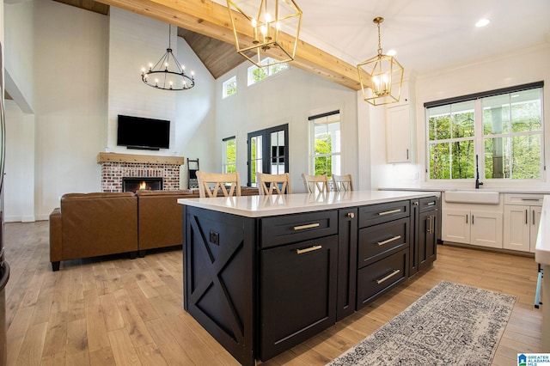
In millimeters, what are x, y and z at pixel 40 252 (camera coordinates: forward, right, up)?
(3676, -3235, -956)

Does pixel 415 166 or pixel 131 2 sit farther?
pixel 415 166

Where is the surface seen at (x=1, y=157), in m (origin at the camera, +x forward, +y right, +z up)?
(1.25, -1.28, 0.12)

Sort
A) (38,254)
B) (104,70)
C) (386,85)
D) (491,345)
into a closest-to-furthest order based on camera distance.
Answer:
1. (491,345)
2. (386,85)
3. (38,254)
4. (104,70)

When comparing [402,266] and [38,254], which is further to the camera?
[38,254]

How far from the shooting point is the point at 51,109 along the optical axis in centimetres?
639

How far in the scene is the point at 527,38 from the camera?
11.8 ft

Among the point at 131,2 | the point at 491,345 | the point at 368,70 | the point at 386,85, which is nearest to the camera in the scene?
the point at 491,345

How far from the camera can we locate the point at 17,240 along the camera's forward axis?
14.1ft

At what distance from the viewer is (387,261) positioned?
220cm

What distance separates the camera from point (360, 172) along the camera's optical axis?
190 inches

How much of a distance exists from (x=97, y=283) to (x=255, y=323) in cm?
211

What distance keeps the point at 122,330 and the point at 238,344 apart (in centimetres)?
91

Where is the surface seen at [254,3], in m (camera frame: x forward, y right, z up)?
(3.02, -0.23, 2.03)

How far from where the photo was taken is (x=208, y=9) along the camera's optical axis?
2697 mm

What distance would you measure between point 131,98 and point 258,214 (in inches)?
276

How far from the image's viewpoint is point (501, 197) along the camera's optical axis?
371 cm

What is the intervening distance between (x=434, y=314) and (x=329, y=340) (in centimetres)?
93

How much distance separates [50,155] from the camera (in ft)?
20.9

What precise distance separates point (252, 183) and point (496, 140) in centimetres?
525

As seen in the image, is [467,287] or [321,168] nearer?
[467,287]

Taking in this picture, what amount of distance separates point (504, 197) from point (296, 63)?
344 centimetres

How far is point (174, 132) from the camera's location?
7.57 metres
